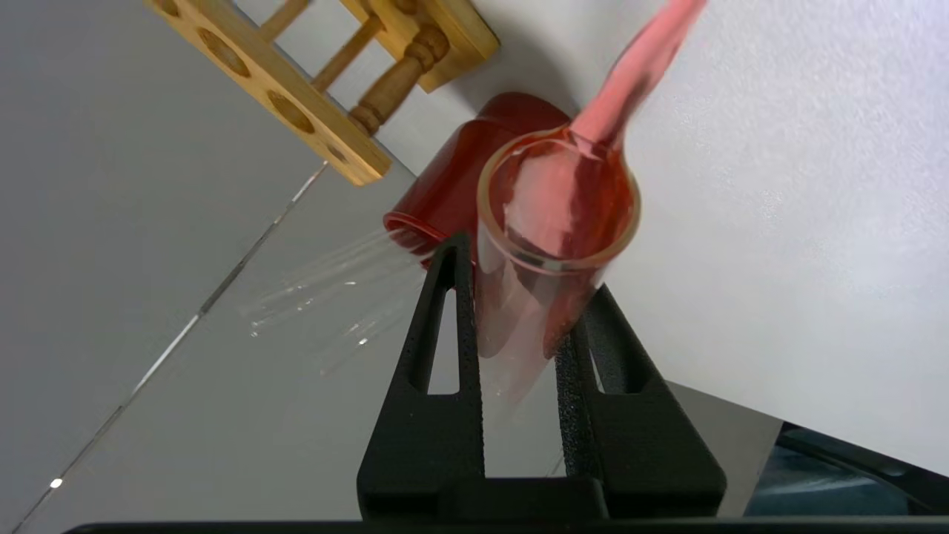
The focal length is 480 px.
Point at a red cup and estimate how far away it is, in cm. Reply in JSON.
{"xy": [433, 212], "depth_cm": 21.1}
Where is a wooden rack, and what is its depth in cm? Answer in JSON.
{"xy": [433, 32], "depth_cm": 21.5}
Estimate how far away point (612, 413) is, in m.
0.077
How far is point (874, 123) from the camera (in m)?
0.150
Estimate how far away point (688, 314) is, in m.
0.343
